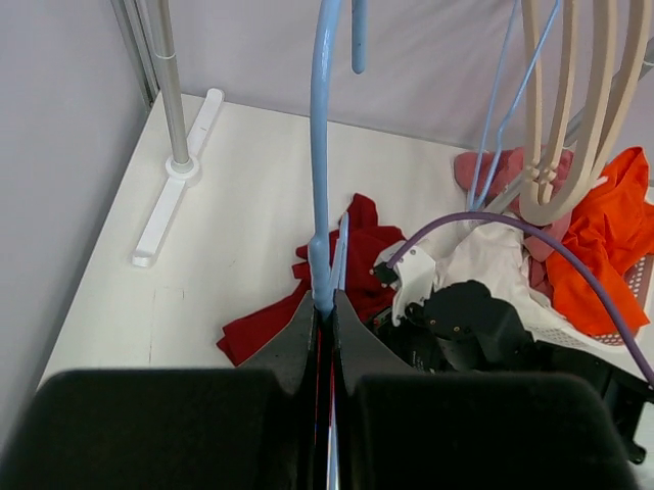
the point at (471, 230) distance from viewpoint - 70.1cm
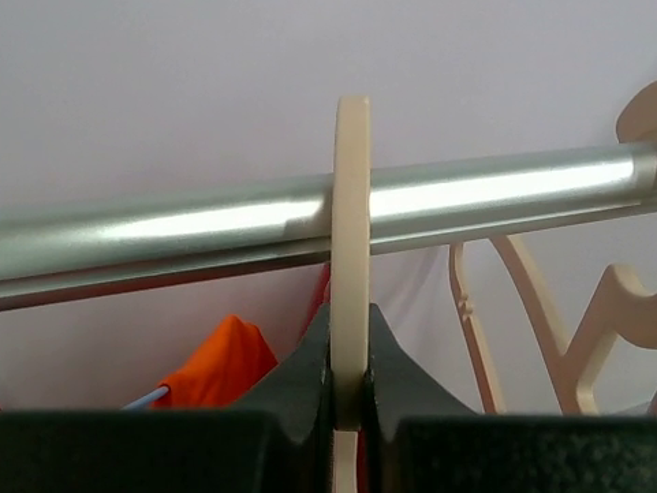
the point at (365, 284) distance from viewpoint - 10.2cm
